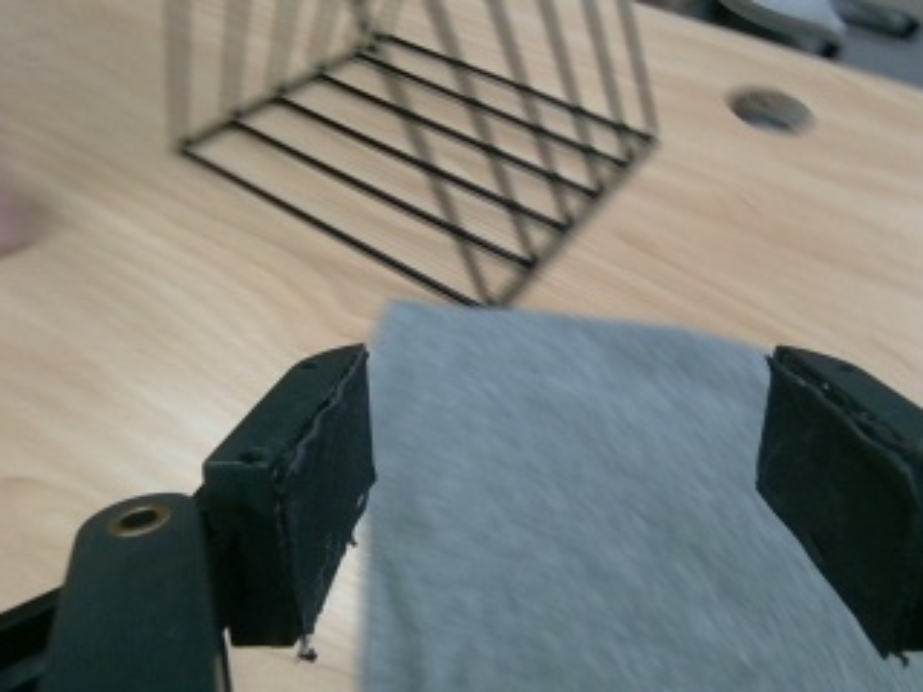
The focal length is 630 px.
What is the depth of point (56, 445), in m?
0.210
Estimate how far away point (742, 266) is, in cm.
28.5
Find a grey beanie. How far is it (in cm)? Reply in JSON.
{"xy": [581, 491], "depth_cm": 20.8}
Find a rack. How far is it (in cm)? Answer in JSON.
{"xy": [434, 160], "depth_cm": 32.0}
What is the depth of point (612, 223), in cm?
29.8
